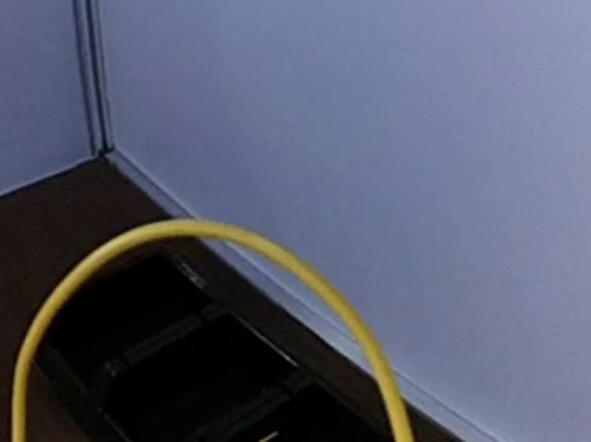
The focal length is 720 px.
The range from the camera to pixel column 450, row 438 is 66 centimeters.
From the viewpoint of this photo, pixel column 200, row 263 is 88 centimeters away.
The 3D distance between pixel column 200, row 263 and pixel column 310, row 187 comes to 22 centimeters.
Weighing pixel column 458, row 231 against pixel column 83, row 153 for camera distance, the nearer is pixel column 458, row 231.
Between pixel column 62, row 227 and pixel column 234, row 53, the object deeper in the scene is pixel column 62, row 227.
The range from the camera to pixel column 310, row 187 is 74 centimeters.
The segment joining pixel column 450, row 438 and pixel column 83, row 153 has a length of 74 centimeters.
